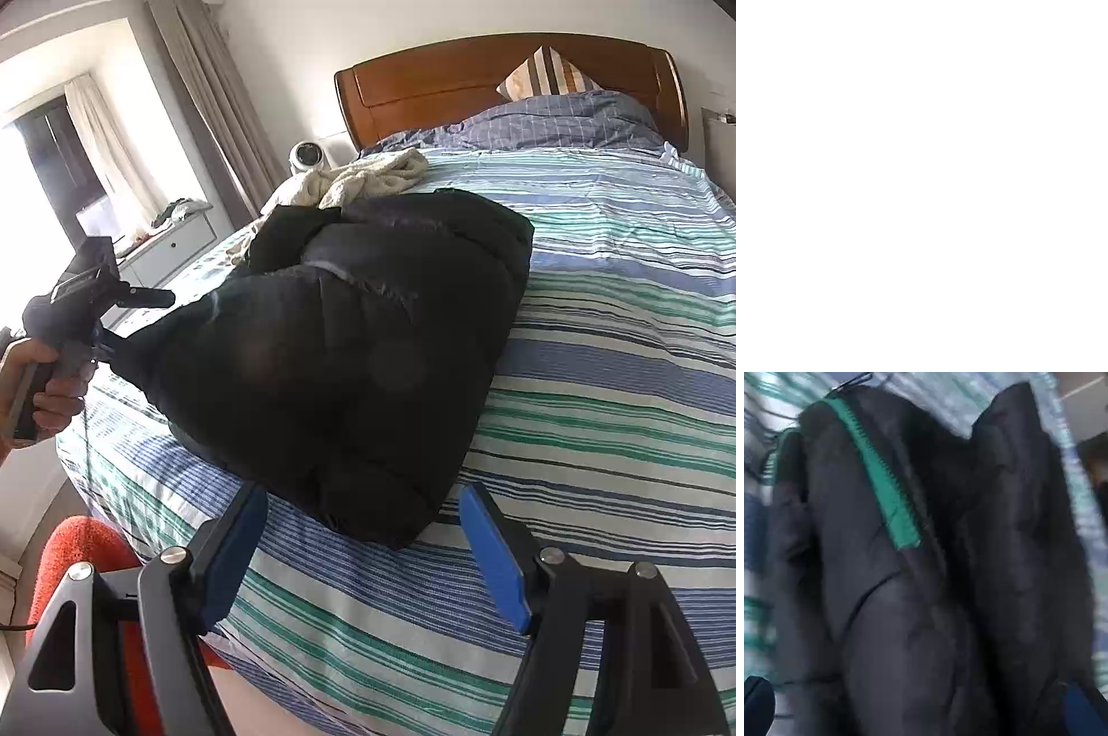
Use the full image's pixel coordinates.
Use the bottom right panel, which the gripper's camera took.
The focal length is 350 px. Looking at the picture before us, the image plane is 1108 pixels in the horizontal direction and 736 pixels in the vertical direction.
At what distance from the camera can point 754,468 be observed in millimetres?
195

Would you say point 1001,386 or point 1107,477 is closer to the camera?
point 1001,386

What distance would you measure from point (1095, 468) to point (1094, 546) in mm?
1621

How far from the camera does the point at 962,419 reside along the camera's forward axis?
0.474 m

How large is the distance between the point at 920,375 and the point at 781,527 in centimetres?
35.4

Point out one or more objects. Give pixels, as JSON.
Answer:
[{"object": "green zip tape", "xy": [884, 476]}]

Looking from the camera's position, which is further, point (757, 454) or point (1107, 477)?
point (1107, 477)

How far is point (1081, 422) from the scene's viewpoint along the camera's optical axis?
1.744 meters

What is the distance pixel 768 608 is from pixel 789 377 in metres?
0.183

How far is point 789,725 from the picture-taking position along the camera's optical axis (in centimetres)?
15.2

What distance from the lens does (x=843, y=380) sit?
29.5 centimetres

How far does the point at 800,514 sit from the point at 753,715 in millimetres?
103

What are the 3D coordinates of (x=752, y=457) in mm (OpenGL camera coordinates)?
(-105, 61, -195)

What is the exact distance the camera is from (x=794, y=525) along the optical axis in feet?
0.531

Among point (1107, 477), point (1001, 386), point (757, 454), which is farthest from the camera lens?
point (1107, 477)

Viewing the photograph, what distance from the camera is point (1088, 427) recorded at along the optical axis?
1767mm

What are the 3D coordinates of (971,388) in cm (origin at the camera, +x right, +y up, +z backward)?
(7.7, 28.5, -56.3)

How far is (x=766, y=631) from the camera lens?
16.5 centimetres
